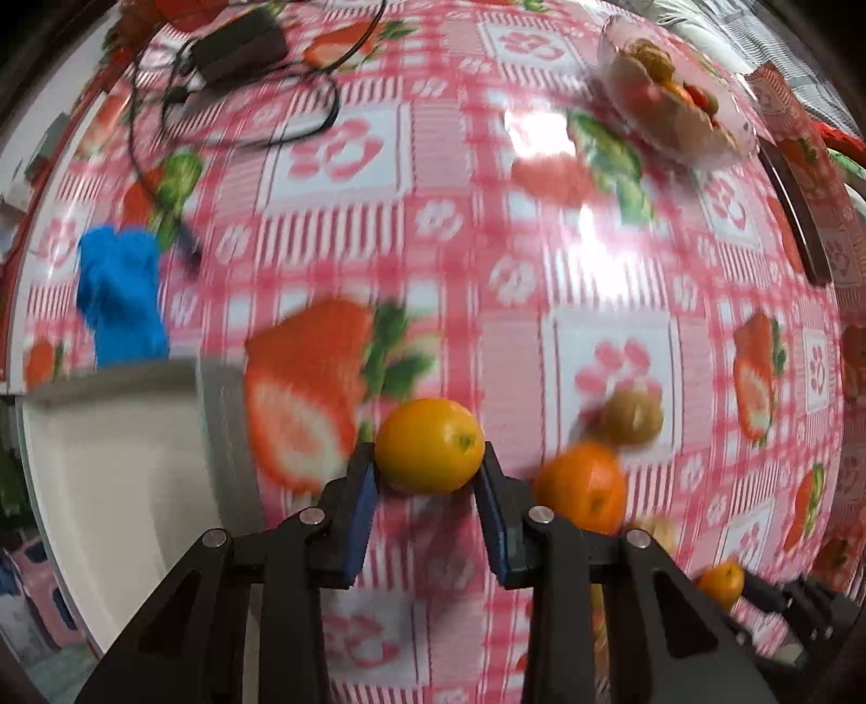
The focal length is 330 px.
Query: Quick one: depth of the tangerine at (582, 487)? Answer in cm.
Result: 9.9 cm
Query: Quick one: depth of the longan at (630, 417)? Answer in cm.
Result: 10.6 cm
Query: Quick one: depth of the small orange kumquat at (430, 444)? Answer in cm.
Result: 9.6 cm
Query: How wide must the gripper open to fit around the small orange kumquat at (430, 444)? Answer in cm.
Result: 3.5 cm
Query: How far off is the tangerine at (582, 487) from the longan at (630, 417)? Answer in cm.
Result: 3.3 cm
